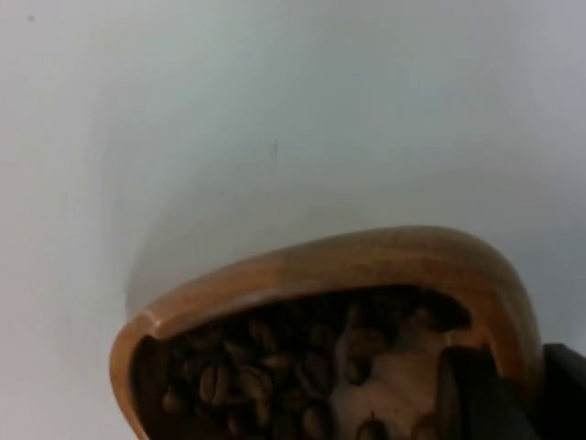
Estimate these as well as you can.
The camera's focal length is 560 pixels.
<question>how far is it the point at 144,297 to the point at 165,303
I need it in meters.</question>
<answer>About 0.029 m.</answer>
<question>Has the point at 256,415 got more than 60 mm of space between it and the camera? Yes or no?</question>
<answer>Yes.</answer>
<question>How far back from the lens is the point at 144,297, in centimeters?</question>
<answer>About 15.3 cm.</answer>
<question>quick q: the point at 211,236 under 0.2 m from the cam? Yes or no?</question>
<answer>Yes.</answer>
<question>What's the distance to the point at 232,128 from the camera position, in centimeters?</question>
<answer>About 14.4 cm.</answer>
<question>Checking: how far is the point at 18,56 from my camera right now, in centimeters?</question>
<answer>About 14.2 cm.</answer>
